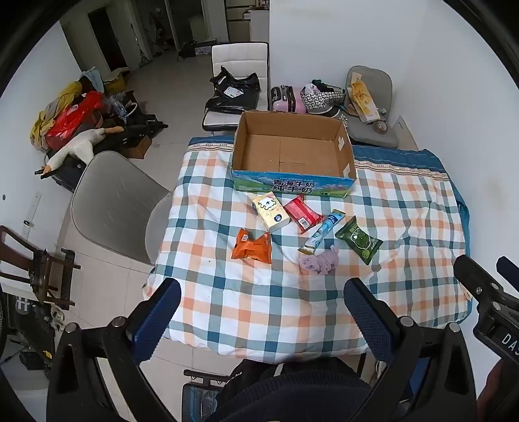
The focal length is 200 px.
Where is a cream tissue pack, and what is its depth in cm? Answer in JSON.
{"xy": [271, 211], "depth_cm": 51.8}
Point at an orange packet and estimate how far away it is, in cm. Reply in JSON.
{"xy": [252, 247], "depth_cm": 47.1}
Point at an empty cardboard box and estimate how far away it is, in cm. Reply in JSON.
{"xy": [292, 153], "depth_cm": 61.4}
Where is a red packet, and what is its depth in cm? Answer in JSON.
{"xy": [303, 213], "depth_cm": 51.5}
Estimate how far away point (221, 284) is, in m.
0.45
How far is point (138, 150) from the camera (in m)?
1.61
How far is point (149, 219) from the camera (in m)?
0.81
